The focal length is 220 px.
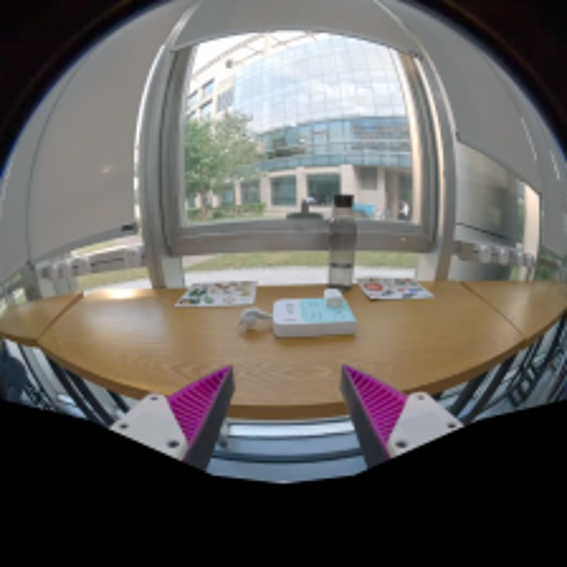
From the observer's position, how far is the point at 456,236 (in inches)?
27.85

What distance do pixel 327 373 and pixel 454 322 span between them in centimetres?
34.7

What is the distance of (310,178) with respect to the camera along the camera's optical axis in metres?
0.657

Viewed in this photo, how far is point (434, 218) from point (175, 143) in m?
0.916

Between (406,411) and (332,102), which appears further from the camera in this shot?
(332,102)

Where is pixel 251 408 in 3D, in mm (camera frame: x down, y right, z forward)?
(172, -44, 266)

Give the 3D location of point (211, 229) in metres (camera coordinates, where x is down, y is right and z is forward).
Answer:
(-0.174, -0.235, 0.677)

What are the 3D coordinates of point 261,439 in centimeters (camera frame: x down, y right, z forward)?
(78.5, -11.0, 90.2)

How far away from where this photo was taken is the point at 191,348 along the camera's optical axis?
378 mm

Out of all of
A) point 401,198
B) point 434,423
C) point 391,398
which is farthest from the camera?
point 401,198

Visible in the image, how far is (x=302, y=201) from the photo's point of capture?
26.67 inches

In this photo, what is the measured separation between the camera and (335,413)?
0.266 metres

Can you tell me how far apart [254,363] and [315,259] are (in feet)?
1.818

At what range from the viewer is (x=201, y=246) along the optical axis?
0.680 m

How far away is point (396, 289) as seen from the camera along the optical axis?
1.898ft

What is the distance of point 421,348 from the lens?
0.343 metres

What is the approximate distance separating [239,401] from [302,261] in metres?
0.628

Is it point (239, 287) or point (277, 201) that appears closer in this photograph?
point (239, 287)

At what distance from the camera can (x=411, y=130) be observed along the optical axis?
556 millimetres

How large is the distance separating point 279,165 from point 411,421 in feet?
2.379

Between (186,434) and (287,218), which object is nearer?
(186,434)

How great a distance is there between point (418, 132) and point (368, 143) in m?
0.213

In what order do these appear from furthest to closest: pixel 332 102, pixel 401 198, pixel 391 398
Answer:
pixel 401 198, pixel 332 102, pixel 391 398
